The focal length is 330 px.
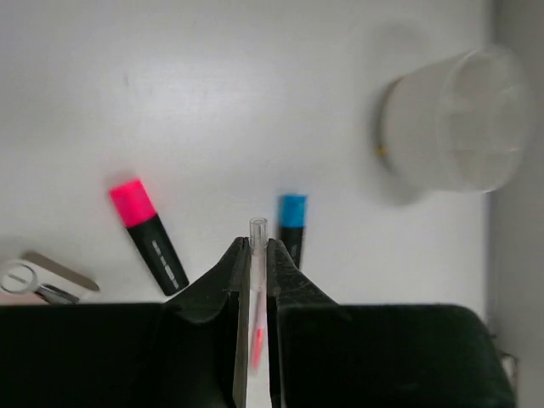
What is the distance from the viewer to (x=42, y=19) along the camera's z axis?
240 mm

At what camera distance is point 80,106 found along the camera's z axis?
0.841 feet

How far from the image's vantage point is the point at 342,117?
1.234 ft

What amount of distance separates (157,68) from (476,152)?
0.320m

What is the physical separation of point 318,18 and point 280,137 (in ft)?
0.440

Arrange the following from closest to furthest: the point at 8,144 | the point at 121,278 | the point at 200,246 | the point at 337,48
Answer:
the point at 8,144
the point at 121,278
the point at 200,246
the point at 337,48

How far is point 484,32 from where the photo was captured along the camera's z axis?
484mm

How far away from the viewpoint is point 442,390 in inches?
1.16

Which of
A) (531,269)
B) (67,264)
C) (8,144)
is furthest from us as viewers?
(531,269)

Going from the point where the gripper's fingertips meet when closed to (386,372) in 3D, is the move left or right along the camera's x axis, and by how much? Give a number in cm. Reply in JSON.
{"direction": "right", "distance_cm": 1.6}

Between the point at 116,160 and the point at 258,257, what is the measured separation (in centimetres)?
18.6

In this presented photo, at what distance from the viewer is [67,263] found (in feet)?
0.863

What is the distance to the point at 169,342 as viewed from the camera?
41mm

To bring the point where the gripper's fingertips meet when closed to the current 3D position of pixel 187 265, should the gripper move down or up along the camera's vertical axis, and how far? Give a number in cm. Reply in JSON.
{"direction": "down", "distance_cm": 3.7}

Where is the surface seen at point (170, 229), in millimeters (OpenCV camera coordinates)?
(-93, 18, 299)

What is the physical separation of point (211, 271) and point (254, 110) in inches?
9.86

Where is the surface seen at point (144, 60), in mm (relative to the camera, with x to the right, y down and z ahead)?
(-108, -123, 275)

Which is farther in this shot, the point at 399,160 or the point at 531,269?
the point at 531,269

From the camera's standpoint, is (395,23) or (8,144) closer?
(8,144)

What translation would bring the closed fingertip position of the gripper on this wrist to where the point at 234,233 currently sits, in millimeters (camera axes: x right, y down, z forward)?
(-34, 8, 179)

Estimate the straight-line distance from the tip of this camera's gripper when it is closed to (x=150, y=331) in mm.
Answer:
115

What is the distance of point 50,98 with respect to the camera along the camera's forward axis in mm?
247

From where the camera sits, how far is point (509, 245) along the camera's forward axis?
0.573 meters

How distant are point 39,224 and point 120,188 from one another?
0.065 meters

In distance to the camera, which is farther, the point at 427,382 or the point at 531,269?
the point at 531,269

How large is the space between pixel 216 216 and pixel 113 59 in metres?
0.156

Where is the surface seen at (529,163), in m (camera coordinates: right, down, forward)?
(0.413, -0.073, 0.533)
